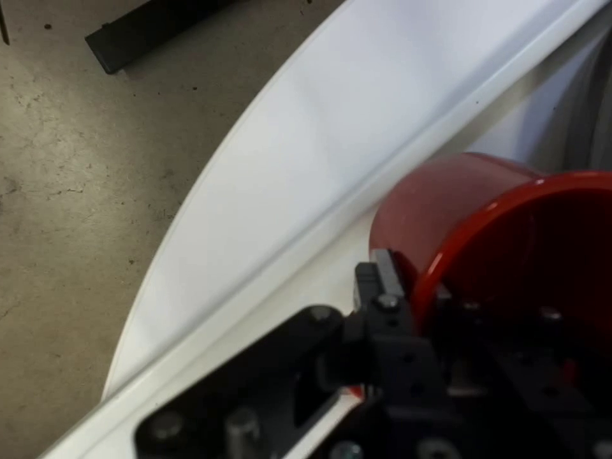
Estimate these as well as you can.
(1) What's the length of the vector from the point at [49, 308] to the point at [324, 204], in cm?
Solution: about 96.9cm
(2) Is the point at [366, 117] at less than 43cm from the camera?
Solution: yes
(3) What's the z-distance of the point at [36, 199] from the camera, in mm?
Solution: about 958mm
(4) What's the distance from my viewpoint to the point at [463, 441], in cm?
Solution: about 7.4cm
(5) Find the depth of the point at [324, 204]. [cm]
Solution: about 25.3cm
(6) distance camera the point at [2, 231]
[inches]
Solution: about 38.0in
